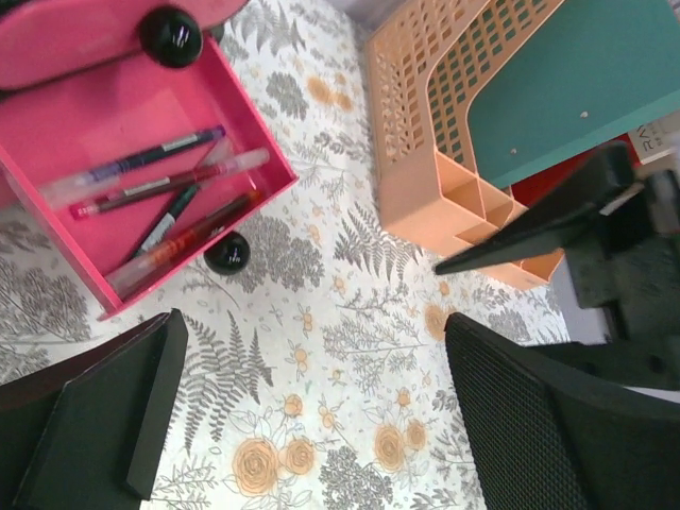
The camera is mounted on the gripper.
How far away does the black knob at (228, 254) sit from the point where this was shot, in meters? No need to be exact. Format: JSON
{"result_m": 0.29}
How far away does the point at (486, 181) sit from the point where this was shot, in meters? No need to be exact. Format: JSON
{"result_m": 0.62}
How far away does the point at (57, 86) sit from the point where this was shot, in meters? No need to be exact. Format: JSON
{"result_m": 0.25}
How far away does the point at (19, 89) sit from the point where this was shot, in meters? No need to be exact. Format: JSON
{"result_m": 0.19}
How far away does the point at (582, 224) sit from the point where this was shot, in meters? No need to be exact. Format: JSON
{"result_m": 0.23}
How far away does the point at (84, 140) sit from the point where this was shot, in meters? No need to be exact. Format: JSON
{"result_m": 0.26}
